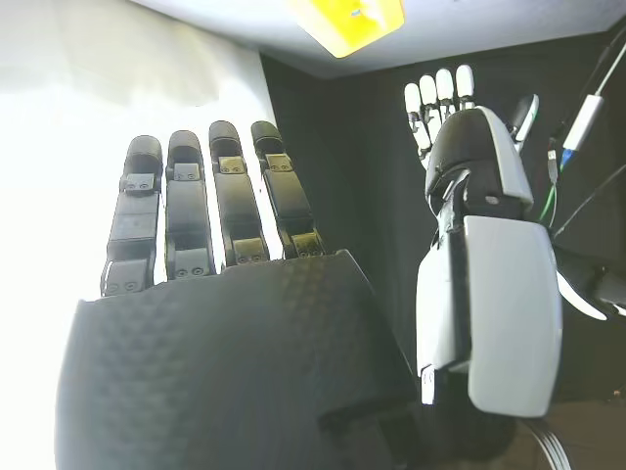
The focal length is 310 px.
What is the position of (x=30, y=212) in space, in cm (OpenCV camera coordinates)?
(-30.9, -4.3, 32.3)

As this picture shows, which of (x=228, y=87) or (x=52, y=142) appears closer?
(x=52, y=142)

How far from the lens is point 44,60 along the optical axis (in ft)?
1.096

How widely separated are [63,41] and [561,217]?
0.832 meters

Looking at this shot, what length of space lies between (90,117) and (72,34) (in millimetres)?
103

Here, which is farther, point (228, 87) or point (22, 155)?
point (228, 87)

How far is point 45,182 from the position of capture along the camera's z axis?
1.095 ft

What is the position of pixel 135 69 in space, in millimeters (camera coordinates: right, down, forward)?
(-250, -256, 419)

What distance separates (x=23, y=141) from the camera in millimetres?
319

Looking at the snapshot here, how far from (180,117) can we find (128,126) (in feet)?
0.279

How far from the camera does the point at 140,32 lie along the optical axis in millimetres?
428

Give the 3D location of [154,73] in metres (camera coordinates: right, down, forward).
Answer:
(-0.235, -0.261, 0.441)

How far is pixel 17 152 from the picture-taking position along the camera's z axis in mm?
314

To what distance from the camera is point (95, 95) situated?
0.377 metres

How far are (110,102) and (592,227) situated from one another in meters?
0.822

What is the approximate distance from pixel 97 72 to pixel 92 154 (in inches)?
4.27

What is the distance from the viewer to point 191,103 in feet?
1.596

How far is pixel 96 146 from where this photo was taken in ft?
1.237

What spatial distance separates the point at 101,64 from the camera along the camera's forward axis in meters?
0.383

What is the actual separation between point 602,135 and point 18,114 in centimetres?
88.4
